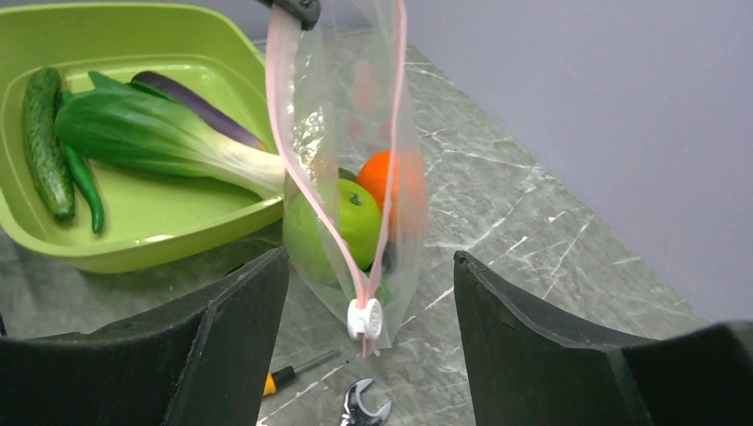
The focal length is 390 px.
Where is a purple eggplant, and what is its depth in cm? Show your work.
Pixel: (150, 79)
Opposite edges: (138, 72), (263, 144)
Span in pixels = sqrt((263 - 138)^2 + (144 - 72)^2) = 144 px
Real span: about 17.4 cm
Distance from the camera = focal length * real span / span in pixels = 390 * 17.4 / 144 = 47.1 cm
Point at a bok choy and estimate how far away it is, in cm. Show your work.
Pixel: (134, 130)
Opposite edges: (162, 173), (186, 108)
Span in pixels = sqrt((186 - 162)^2 + (173 - 108)^2) = 69 px
Real span: about 7.3 cm
Distance from the camera = focal length * real span / span in pixels = 390 * 7.3 / 69 = 41.3 cm
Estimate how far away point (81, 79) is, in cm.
48.4
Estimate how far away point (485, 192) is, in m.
0.583
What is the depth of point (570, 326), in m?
0.078
